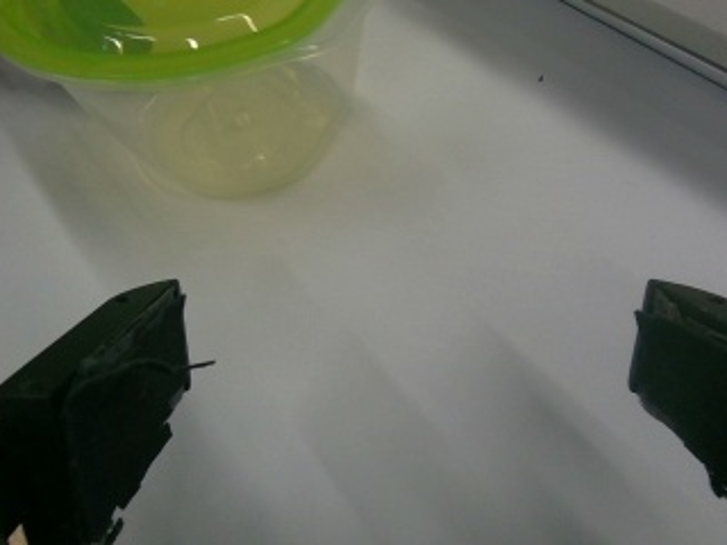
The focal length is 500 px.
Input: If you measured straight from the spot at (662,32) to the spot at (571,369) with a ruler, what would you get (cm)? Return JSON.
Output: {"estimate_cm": 13.0}
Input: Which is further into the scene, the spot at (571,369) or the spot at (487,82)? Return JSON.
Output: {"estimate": "spot at (487,82)"}
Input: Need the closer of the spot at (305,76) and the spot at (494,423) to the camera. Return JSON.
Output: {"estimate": "spot at (494,423)"}
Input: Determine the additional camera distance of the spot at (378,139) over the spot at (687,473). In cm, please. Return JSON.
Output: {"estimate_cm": 5.7}
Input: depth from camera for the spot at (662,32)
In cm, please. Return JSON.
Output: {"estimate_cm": 17.4}
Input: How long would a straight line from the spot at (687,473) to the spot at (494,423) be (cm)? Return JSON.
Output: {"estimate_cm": 4.5}
